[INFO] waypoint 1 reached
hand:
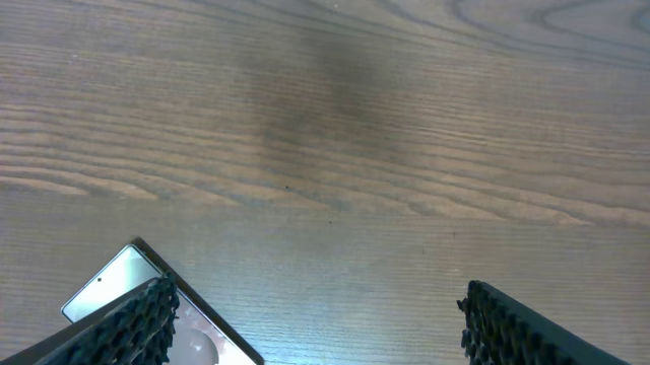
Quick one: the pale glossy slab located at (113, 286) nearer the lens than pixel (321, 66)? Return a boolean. True
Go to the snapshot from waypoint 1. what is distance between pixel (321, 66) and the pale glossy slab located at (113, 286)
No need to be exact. 28 centimetres.
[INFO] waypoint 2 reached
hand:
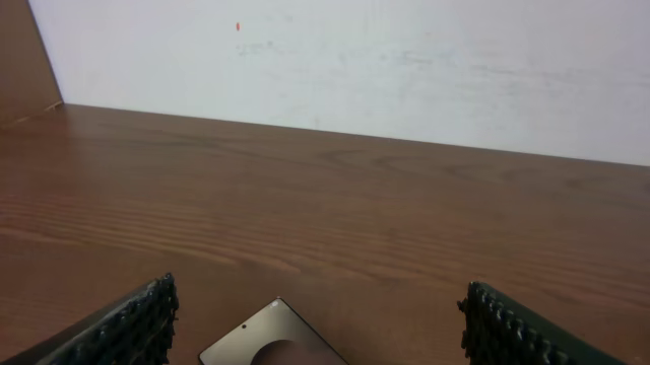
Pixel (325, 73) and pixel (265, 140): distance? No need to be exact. 15 centimetres.
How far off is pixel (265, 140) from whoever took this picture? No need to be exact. 57 centimetres.
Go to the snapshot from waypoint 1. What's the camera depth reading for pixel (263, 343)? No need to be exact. 29 centimetres.
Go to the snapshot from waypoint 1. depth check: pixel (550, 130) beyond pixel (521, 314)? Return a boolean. True
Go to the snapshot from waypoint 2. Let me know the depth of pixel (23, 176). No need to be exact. 41 centimetres.
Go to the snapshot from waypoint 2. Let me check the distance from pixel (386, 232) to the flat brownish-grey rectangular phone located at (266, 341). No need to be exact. 19 centimetres.
